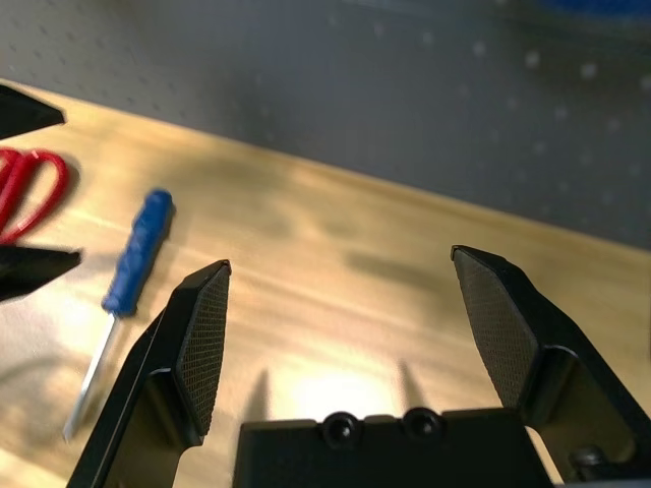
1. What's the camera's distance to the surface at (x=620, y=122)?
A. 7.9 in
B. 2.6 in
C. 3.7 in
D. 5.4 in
A. 7.9 in
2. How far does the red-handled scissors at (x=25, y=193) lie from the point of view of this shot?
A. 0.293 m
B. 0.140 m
A. 0.293 m
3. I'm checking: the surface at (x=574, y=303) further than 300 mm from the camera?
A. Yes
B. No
B. No
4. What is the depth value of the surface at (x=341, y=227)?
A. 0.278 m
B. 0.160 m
A. 0.278 m
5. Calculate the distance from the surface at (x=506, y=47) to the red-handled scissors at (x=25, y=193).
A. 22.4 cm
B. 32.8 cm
B. 32.8 cm
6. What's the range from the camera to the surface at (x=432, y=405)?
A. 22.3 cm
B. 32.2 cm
A. 22.3 cm
